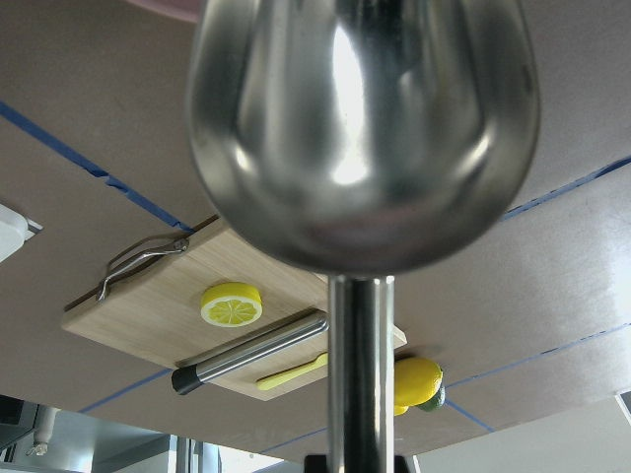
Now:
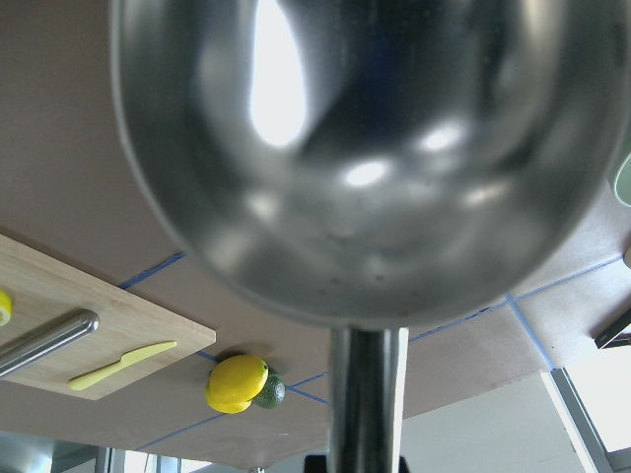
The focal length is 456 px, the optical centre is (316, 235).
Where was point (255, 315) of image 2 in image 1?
[447, 317]
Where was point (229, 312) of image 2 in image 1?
[426, 314]
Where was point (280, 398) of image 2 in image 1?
[441, 402]
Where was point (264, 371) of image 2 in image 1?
[440, 373]
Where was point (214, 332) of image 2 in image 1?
[403, 333]
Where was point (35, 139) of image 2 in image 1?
hidden
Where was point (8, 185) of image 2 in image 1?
hidden
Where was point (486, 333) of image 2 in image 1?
out of view
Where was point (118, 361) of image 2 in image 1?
[312, 361]
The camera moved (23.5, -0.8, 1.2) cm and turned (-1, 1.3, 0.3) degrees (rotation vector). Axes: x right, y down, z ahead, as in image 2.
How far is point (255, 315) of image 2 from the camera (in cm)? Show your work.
Same point in image 1: (447, 317)
Lens distortion: small
With the camera's turn undone = (447, 317) rotated by (1, -1.3, -0.3) degrees = (436, 308)
Shift in x = 436 - 255 = 181 px
Pixels from centre = 436 - 316 = 120 px
Depth = (focal length * move right - pixels from centre * move ahead) / shift = (456 * 23.5 - 120 * 1.2) / 181 = (10716 - 144) / 181 = 10572 / 181 = 58.4 cm
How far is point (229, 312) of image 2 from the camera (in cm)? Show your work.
Same point in image 1: (426, 314)
Lens distortion: small
With the camera's turn undone = (426, 314) rotated by (1, -1.3, -0.3) degrees = (415, 305)
Shift in x = 415 - 229 = 186 px
Pixels from centre = 415 - 316 = 99 px
Depth = (focal length * move right - pixels from centre * move ahead) / shift = (456 * 23.5 - 99 * 1.2) / 186 = (10716 - 118.8) / 186 = 10597.2 / 186 = 57.0 cm
